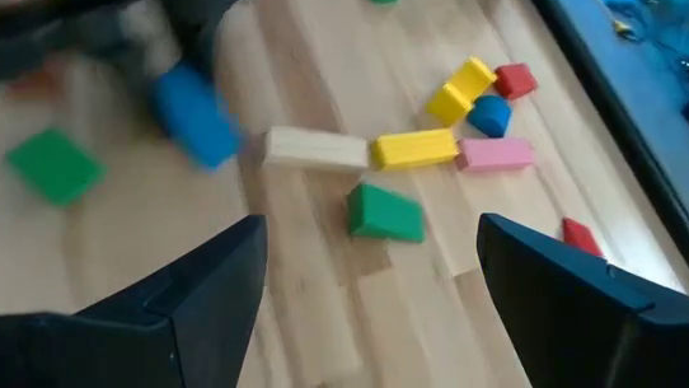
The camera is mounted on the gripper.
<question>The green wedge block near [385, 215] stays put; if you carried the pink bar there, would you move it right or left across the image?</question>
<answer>Left.</answer>
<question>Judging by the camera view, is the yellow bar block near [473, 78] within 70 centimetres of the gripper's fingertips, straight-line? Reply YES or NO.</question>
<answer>YES.</answer>
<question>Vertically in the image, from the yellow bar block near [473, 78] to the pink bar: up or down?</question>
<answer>Down.</answer>
